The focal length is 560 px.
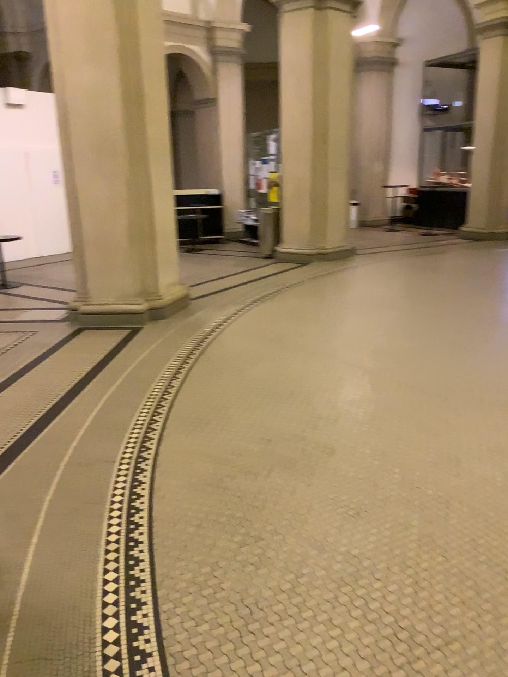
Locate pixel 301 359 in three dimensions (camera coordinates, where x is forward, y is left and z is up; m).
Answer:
(4.75, -0.41, -0.24)

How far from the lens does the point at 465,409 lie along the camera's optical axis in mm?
3707

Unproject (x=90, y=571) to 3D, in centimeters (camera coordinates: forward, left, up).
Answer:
(225, 65, -96)

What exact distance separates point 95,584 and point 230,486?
0.86m

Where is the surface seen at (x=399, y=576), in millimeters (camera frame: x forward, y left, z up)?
(2197, -574, -961)

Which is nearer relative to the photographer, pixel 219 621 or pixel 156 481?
pixel 219 621

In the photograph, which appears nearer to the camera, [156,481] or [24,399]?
[156,481]

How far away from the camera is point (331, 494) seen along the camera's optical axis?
2.77 metres

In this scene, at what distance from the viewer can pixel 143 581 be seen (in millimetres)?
2188

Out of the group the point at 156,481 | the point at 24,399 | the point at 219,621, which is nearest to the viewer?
the point at 219,621

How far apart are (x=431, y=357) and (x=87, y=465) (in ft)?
9.78

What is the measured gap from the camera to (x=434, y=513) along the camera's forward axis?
261cm

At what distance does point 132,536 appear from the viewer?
245 centimetres

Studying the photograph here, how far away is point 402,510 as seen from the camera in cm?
263

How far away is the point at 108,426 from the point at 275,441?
1.09 meters

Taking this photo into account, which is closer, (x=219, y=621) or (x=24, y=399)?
(x=219, y=621)

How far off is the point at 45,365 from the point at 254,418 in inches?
79.9

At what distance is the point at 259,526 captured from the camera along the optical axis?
2.53m

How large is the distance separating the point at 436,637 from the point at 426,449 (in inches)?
54.7

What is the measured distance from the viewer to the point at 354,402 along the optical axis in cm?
387

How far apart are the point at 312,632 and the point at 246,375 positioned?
8.46ft

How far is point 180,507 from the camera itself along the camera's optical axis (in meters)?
2.68

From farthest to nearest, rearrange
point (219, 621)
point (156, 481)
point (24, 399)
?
point (24, 399) > point (156, 481) > point (219, 621)
